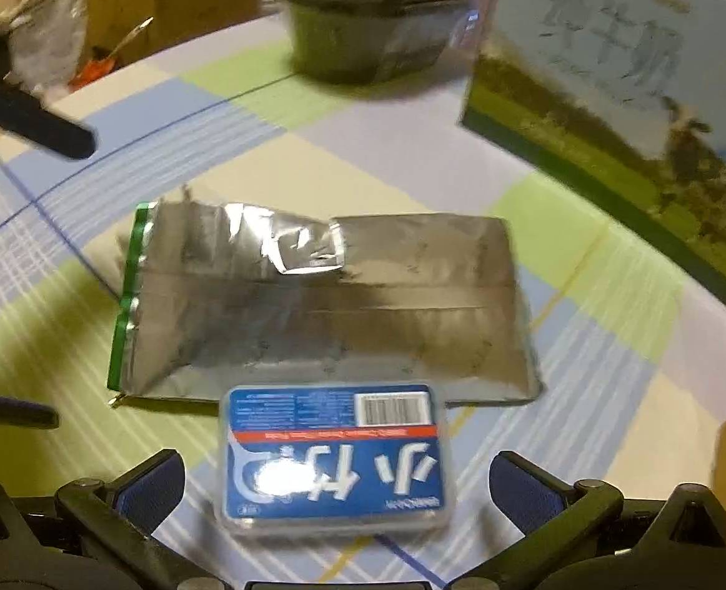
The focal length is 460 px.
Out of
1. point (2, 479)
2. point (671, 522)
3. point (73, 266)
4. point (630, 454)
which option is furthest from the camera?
point (73, 266)

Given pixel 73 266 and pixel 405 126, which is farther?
pixel 405 126

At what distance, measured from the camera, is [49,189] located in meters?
0.261

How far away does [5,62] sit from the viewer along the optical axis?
122 millimetres

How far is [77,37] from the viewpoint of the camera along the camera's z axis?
0.787m

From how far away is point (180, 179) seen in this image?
0.910 feet

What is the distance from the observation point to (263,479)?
143 mm

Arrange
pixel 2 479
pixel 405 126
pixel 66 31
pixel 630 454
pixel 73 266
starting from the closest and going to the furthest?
pixel 2 479
pixel 630 454
pixel 73 266
pixel 405 126
pixel 66 31

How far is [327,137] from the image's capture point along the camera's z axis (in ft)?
1.067

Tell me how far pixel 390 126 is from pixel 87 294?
0.247 meters

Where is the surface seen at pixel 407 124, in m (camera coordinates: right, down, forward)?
(0.036, -0.135, 0.353)

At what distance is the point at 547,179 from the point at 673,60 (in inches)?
5.57

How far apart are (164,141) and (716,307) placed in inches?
16.75

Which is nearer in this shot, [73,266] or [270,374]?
[270,374]

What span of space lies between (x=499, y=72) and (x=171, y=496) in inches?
13.21

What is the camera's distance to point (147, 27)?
33.14 inches

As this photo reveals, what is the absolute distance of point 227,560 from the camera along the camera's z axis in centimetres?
14.8

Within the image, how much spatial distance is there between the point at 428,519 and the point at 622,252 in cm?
24.8

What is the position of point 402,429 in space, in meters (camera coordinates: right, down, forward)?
(0.014, 0.047, 0.158)

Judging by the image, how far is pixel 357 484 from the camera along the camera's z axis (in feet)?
0.476

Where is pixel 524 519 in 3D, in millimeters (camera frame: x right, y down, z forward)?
(41, 54, 101)

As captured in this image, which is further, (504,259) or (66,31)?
(66,31)

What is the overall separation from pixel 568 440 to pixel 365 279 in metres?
0.125
